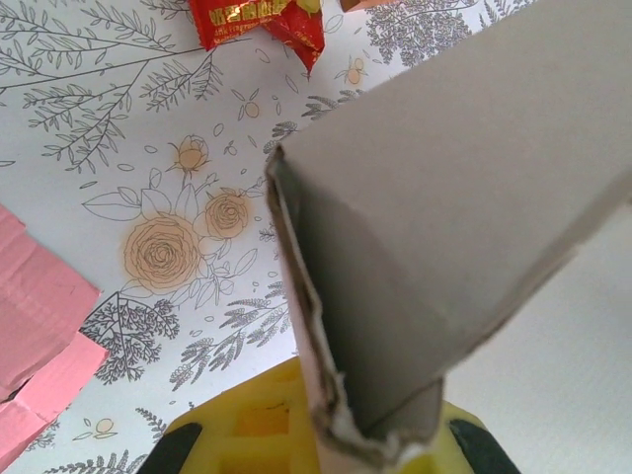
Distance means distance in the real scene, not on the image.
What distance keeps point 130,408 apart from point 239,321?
0.236 ft

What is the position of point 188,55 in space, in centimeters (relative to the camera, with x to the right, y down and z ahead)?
(-7.1, -9.8, 20.6)

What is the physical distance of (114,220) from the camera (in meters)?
0.189

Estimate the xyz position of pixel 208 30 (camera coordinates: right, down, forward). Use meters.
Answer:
(-0.054, -0.101, 0.185)

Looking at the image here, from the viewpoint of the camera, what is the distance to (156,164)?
199 millimetres

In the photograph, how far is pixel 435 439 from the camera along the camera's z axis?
0.057 meters

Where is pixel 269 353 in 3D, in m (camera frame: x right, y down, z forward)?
(-0.033, 0.075, 0.249)

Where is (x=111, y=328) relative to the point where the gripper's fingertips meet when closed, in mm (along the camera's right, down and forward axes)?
(-106, 11, 98)

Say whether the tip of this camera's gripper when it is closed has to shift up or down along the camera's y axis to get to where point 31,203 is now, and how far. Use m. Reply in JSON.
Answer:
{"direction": "up", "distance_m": 0.049}

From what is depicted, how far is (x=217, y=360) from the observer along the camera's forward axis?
0.747ft

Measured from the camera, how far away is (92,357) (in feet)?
0.605

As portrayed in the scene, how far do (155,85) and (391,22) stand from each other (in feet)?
0.640

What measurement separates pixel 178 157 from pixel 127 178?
0.092ft

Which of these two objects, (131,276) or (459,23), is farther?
(459,23)

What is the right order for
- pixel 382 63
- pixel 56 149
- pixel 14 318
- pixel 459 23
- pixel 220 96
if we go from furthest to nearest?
pixel 459 23 > pixel 382 63 > pixel 220 96 > pixel 56 149 > pixel 14 318

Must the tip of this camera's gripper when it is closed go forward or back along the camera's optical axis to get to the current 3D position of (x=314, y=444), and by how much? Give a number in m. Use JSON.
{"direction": "back", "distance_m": 0.037}

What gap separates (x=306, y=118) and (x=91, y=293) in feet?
0.534

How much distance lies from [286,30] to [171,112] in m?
0.075

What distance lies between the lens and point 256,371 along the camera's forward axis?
0.803 ft

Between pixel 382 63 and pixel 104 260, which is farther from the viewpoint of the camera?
pixel 382 63

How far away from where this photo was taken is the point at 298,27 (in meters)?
0.204

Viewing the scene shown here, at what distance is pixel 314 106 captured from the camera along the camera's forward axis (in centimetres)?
25.8

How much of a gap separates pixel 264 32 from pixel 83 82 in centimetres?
10.8

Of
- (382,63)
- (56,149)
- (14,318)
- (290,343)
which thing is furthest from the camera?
(382,63)

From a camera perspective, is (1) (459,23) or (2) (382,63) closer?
(2) (382,63)

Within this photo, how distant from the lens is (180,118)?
8.08 inches

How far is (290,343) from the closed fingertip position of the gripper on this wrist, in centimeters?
17.0
